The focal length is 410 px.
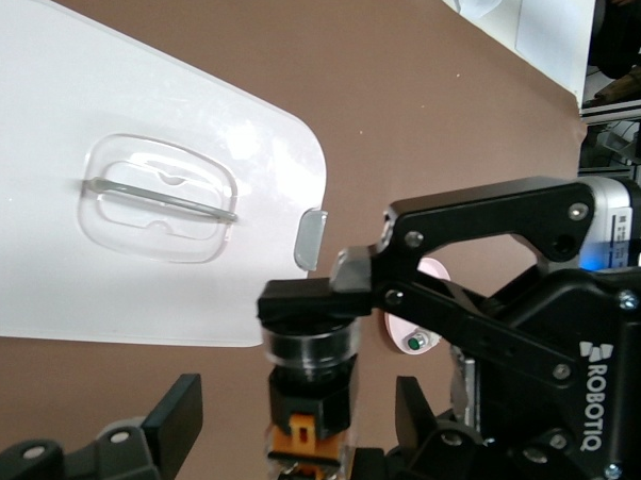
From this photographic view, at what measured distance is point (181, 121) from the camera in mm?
344

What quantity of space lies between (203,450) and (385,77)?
2.074 feet

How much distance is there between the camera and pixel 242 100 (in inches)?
14.81

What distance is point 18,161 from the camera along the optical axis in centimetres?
28.0

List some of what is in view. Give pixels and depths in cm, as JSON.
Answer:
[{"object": "orange switch", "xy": [308, 399], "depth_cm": 15.0}]

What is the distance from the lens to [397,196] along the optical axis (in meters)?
0.73

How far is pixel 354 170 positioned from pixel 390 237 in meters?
0.53

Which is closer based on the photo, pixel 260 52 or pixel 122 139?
pixel 122 139

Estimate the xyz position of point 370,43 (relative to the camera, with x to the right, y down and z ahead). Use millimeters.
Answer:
(80, -316, 666)

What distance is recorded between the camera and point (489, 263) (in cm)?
92.0

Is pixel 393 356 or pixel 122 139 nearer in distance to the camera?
pixel 122 139

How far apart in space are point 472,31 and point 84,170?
2.609 feet

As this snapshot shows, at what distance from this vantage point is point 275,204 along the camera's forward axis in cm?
40.3

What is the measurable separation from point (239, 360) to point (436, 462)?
1.635ft

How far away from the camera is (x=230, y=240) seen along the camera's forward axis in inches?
14.86

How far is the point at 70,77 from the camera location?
0.29 meters

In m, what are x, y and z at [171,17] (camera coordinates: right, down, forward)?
(-0.172, -0.258, 0.482)

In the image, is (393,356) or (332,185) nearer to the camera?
(332,185)
